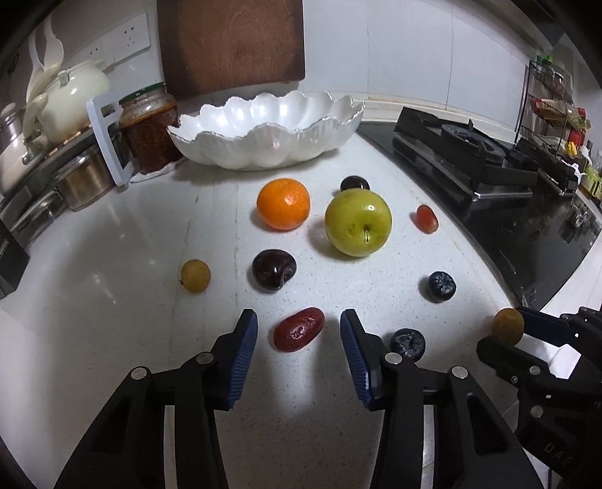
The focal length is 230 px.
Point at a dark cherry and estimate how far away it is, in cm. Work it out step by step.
Position in the image: (274, 267)
Edge pixels: (257, 283), (287, 252)
Size in pixels = sqrt((287 - 257)^2 + (283 - 252)^2) = 43 px
Real size ≈ 2.7 cm
Distance = focal length * real size / size in pixels = 230 * 2.7 / 43 = 14.4 cm
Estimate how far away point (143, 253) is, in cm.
18.8
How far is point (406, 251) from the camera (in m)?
0.173
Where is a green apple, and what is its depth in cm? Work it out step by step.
Position in the image: (358, 219)
Edge pixels: (358, 188), (358, 256)
Size in pixels = 256 - 188 = 68 px
Real size ≈ 4.7 cm
Distance = focal length * real size / size in pixels = 230 * 4.7 / 68 = 15.9 cm
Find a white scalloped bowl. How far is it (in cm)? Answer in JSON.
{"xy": [268, 131], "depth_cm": 19.3}
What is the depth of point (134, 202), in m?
0.260
